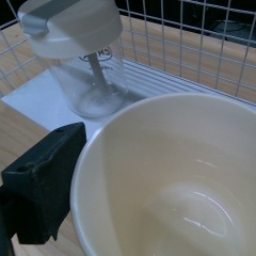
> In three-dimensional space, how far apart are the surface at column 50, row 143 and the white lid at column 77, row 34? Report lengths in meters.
0.133 meters
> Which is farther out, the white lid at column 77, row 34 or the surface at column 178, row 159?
the white lid at column 77, row 34
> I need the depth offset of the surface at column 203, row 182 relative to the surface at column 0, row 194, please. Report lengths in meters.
0.042 meters
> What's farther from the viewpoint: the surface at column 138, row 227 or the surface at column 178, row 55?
the surface at column 178, row 55
